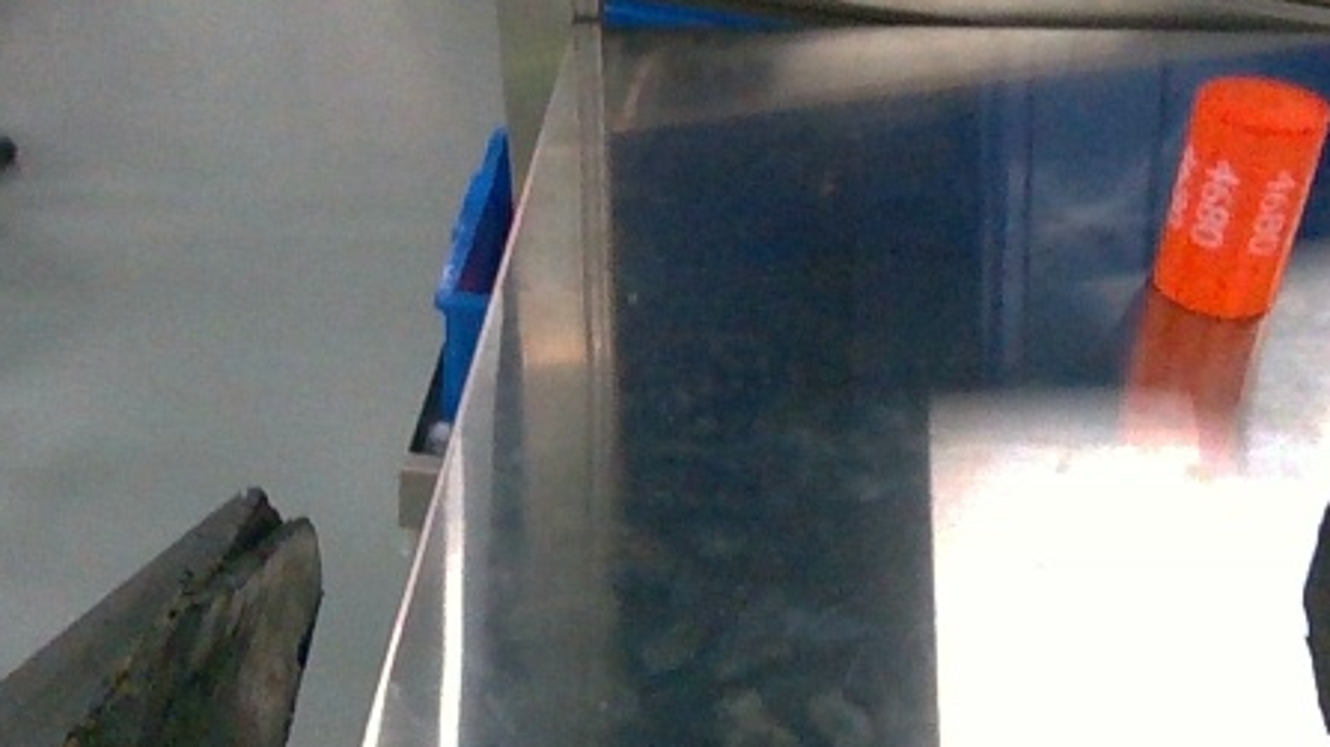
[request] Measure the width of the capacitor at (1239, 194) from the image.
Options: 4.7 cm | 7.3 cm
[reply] 4.7 cm
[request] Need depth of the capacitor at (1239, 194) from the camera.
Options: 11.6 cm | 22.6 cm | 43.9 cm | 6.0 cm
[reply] 43.9 cm
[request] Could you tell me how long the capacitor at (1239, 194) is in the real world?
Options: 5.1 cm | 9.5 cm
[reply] 9.5 cm
